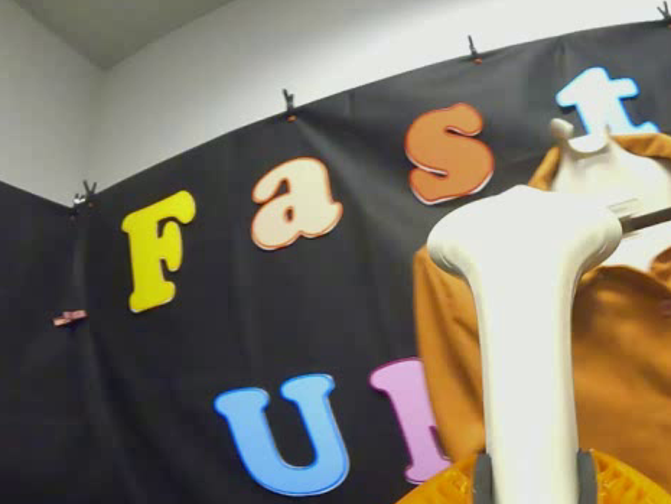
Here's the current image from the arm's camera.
Depth check: is the pale mannequin form at pixel x=599, y=168 in front of the garment steamer at pixel x=528, y=357 from the camera's point of view? nope
how about the spot at pixel x=253, y=389, is it farther than 1700 millimetres from the camera nope
From this vantage point, how far off is the spot at pixel x=445, y=328? It's 416 millimetres away.
Depth check: which is nearer the camera, the spot at pixel x=432, y=298 or the spot at pixel x=221, y=367? The spot at pixel x=432, y=298, I think.
Which of the spot at pixel x=186, y=390 and the spot at pixel x=621, y=114 is the camera farther from? The spot at pixel x=186, y=390 is deeper.
So how far is the garment steamer at pixel x=528, y=357 from the spot at pixel x=432, y=298? I'd say 304 millimetres.
So how far is the spot at pixel x=186, y=390 from the pale mannequin form at pixel x=599, y=168? About 1088 millimetres apart.
What depth would a depth sensor at the camera report for the spot at pixel x=348, y=381? Around 978 millimetres.
